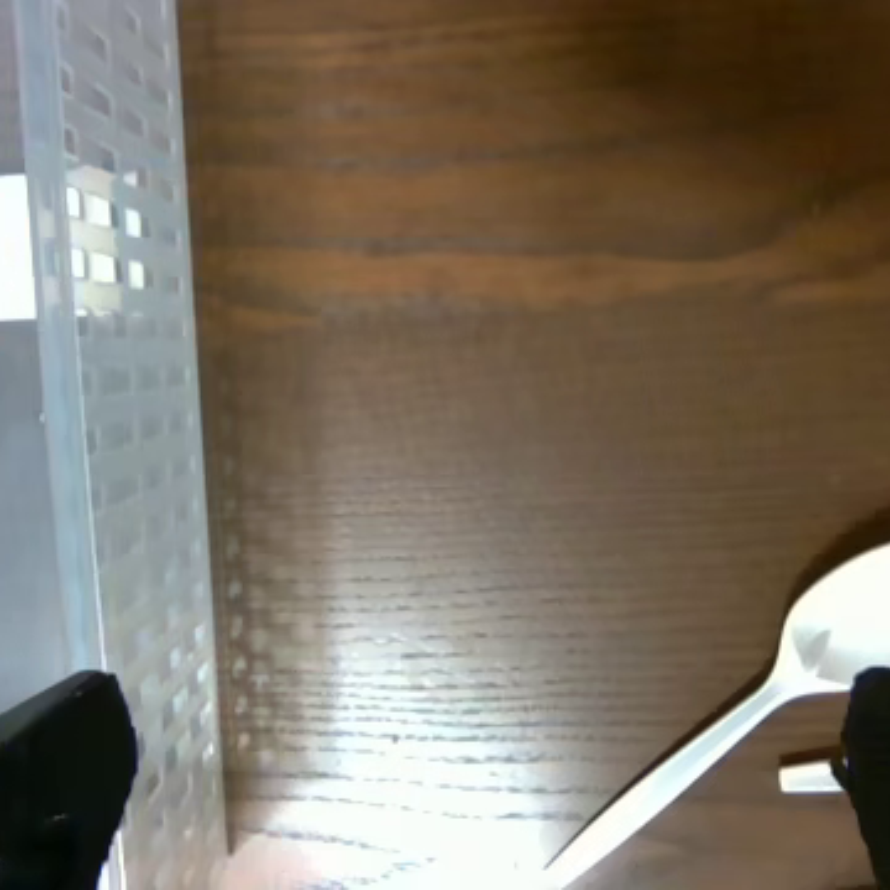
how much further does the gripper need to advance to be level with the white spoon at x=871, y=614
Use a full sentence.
The remaining forward travel before the fingers are even with the white spoon at x=871, y=614 is 12.8 cm.
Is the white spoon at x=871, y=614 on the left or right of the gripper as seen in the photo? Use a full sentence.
Relative to the gripper, the white spoon at x=871, y=614 is on the right.
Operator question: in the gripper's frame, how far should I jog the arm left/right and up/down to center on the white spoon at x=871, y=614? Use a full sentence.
The in-plane displacement from the gripper axis to the white spoon at x=871, y=614 amounts to 12.1 cm right and 7.7 cm down.
